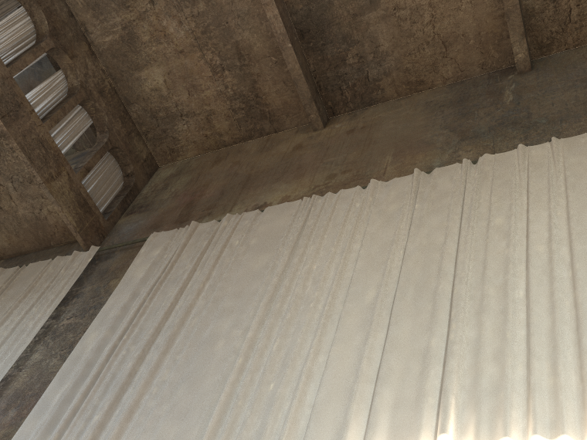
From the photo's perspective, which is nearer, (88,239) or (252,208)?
(252,208)

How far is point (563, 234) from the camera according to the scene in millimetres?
6363

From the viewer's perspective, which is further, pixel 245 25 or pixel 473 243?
pixel 245 25

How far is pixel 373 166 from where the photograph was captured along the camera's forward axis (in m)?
9.46

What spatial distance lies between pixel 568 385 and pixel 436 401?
98cm

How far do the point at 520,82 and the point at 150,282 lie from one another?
576 centimetres

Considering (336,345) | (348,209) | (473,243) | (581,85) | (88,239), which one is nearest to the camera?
(336,345)

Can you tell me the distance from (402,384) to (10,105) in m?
7.28

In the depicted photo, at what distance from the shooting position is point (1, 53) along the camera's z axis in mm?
10557

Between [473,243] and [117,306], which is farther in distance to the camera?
[117,306]

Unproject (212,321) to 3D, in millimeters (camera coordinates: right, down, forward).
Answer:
(-905, 1120, 7448)

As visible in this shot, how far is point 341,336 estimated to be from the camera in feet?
20.6

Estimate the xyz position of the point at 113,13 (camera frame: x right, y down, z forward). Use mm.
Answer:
(-2893, -3261, 11540)

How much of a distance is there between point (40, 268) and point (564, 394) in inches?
333

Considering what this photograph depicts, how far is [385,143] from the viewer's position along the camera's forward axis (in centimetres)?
990

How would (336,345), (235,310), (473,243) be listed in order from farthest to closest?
(235,310) → (473,243) → (336,345)

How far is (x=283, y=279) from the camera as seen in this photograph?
765 centimetres

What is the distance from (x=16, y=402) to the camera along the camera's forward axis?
7929 mm

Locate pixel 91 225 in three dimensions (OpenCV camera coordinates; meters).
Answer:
(-3.21, 0.09, 10.90)

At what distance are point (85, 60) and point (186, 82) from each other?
1.67 metres

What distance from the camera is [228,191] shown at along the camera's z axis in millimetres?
10740

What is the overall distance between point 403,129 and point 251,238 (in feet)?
9.64

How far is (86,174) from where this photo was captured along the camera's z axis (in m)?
11.1
